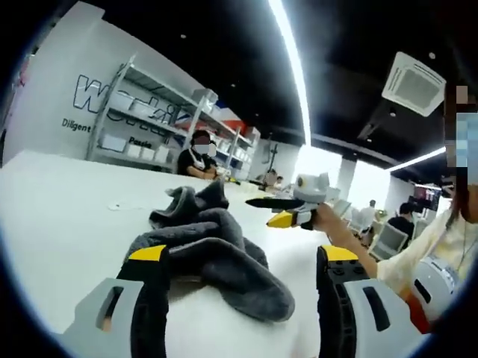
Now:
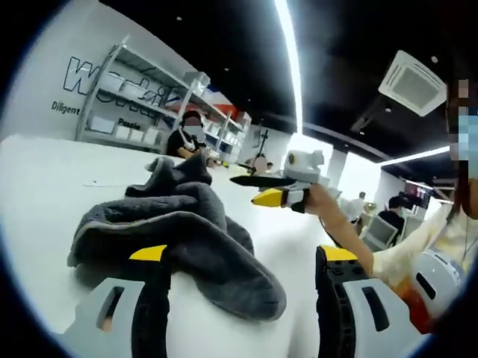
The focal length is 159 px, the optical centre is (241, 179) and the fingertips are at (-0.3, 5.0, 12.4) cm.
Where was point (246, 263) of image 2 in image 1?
[262, 276]
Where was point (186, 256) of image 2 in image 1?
[214, 273]
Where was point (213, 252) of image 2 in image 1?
[236, 268]
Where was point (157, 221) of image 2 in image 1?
[190, 246]
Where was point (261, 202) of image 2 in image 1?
[275, 224]
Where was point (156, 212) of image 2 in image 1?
[187, 238]
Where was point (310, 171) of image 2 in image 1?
[317, 192]
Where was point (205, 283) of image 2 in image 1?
[229, 293]
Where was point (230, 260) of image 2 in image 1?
[249, 274]
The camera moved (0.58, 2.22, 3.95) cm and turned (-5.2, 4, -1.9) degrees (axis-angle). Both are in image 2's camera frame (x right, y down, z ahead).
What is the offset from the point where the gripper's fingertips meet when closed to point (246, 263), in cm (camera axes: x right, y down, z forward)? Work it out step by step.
Same point in image 1: (262, 276)
Lens distortion: too large to triangulate
Estimated depth ≈ 14.1 cm
Right of the camera ≈ 0.5 cm
Down from the camera ≈ 8.3 cm
Offset = (right, down, depth) - fingertips = (0.5, 8.3, 14.1) - (-0.3, 5.0, 12.4) = (0.8, 3.3, 1.7) cm
Between the fingers? no
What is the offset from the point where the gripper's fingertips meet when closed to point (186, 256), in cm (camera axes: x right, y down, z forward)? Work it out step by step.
Same point in image 1: (214, 273)
Lens distortion: too large to triangulate
Estimated depth ≈ 14.7 cm
Right of the camera ≈ -5.9 cm
Down from the camera ≈ 8.3 cm
Offset = (right, down, depth) - fingertips = (-5.9, 8.3, 14.7) - (-0.3, 5.0, 12.4) = (-5.6, 3.3, 2.3) cm
Between the fingers? no
